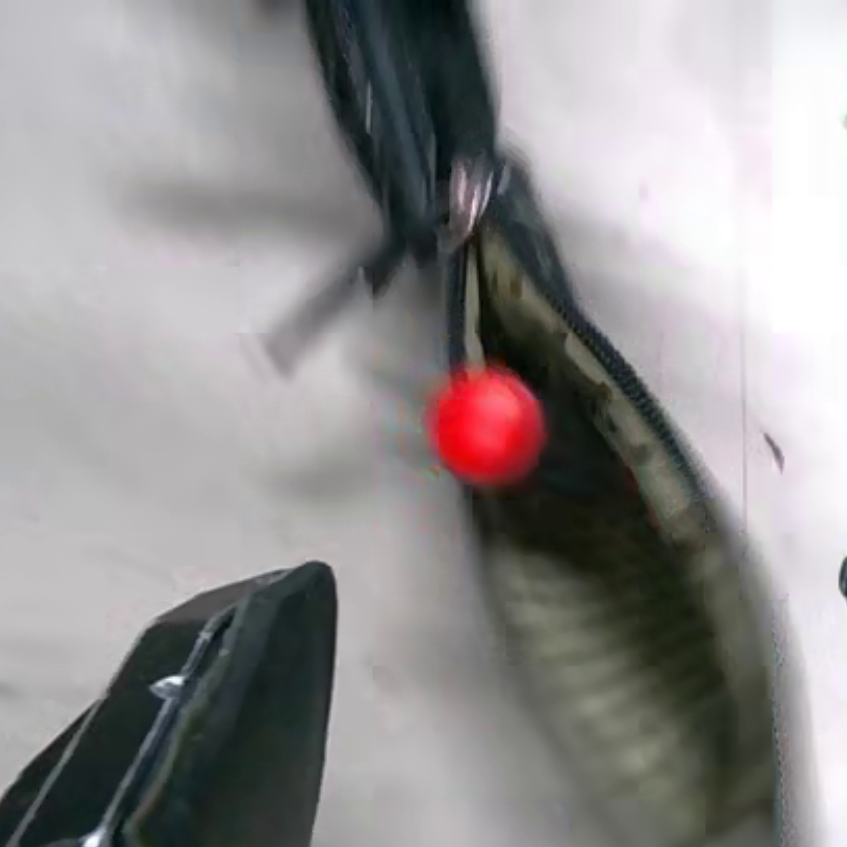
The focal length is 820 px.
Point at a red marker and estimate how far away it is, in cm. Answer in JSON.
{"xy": [485, 421], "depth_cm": 15.7}
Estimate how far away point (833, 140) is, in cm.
37.9
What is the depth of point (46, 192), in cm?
19.1
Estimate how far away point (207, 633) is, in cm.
7.2
